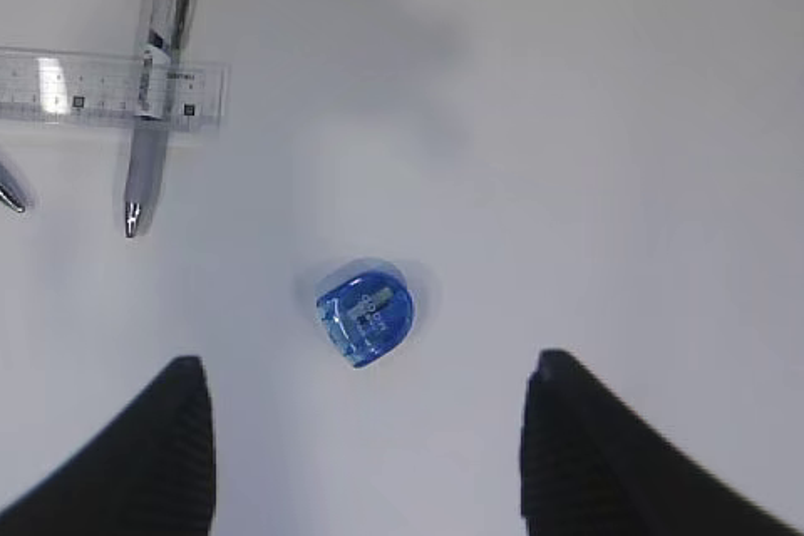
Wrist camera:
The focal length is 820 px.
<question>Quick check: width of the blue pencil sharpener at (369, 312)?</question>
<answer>1.6 in</answer>
